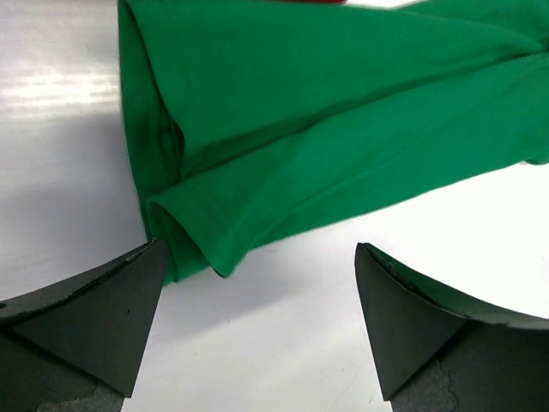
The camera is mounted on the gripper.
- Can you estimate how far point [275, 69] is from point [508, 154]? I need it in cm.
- Point [508, 154] and point [275, 69] sit about 25.6 centimeters from each other.
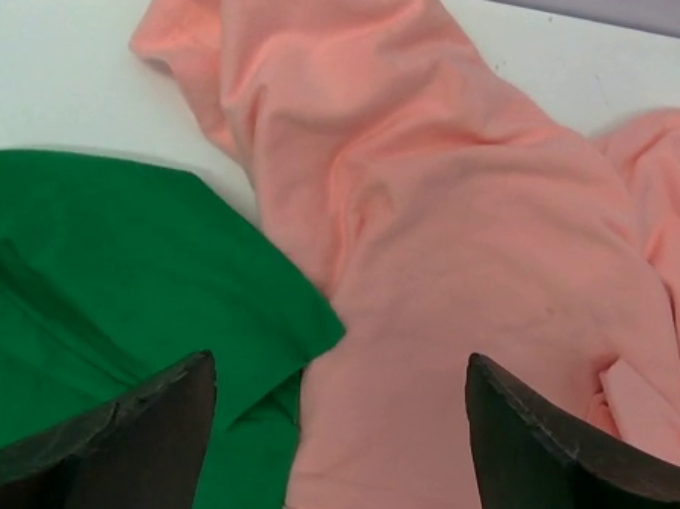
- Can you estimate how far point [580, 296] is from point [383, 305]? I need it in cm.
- Point [383, 305] and point [580, 296] sit about 10.9 centimeters from each other.
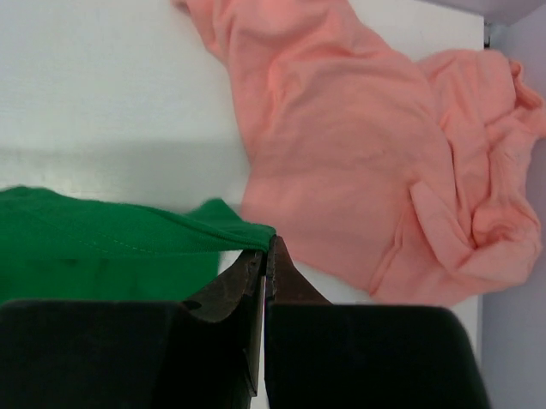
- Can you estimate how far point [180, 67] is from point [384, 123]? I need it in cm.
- Point [384, 123] and point [180, 67] sit about 19.8 centimeters from each other.
